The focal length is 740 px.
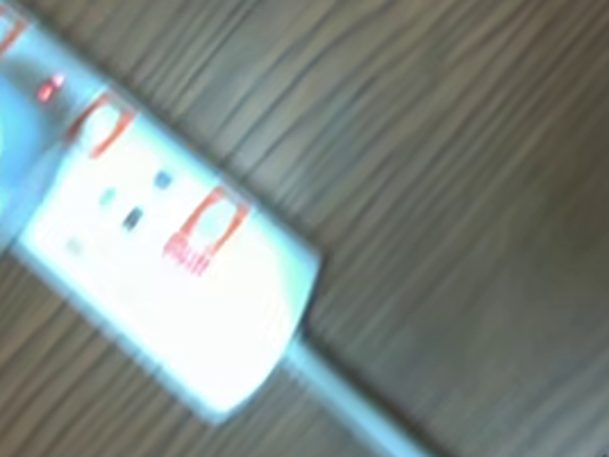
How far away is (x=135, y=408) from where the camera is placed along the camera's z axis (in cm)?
28.9

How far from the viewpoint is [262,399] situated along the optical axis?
11.11 inches

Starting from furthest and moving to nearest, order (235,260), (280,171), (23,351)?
(23,351) → (280,171) → (235,260)

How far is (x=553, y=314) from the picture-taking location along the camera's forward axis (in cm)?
26.6

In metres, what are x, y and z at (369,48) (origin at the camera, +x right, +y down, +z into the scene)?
(0.023, -0.064, 0.264)

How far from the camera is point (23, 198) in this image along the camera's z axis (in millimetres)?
242

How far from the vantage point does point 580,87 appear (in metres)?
0.257

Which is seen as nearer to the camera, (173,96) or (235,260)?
(235,260)

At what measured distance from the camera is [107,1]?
27.5 cm

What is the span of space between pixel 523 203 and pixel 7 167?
0.572 ft

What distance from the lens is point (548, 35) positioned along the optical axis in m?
0.257

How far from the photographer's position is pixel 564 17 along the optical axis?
25.5 cm

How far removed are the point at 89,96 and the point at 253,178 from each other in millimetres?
66

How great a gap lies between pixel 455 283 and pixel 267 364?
2.89 inches

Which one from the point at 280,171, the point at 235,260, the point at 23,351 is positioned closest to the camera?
the point at 235,260

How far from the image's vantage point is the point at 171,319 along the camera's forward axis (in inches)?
10.08

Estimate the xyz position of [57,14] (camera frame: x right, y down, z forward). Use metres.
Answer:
(-0.096, -0.083, 0.278)

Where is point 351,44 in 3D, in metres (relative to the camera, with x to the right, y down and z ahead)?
(0.017, -0.066, 0.265)

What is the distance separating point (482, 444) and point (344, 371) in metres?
0.055

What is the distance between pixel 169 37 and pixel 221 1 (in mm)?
24

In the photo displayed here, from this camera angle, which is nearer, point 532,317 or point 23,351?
point 532,317

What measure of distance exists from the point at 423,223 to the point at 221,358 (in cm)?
8.6

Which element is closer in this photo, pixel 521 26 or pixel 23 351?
pixel 521 26
